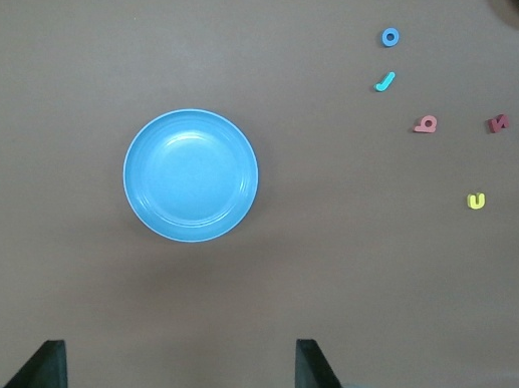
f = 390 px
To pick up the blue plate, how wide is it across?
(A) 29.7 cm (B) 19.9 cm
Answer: (B)
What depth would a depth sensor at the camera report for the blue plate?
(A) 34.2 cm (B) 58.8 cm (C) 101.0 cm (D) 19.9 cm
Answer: (B)
